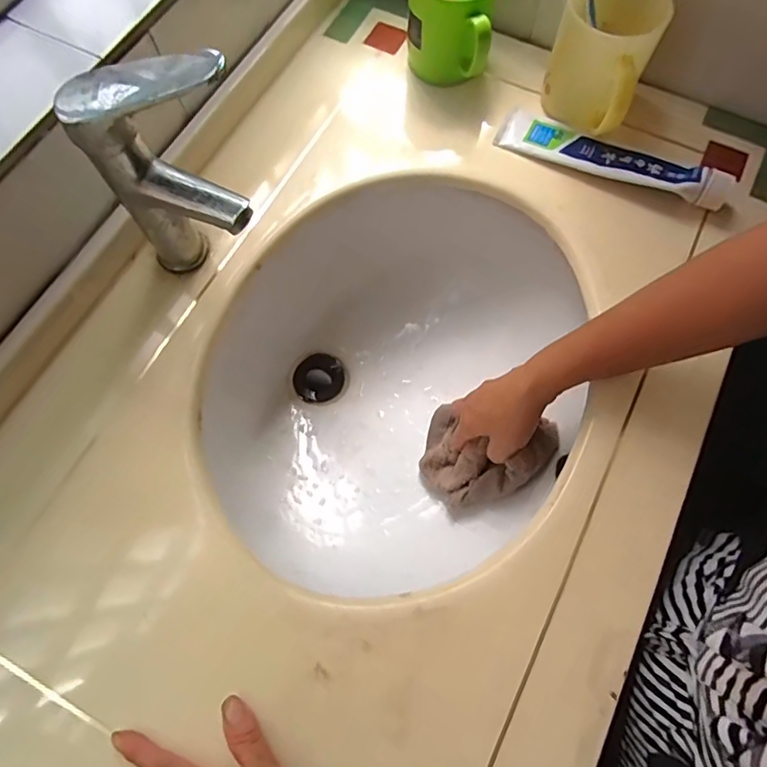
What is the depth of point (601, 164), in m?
0.47
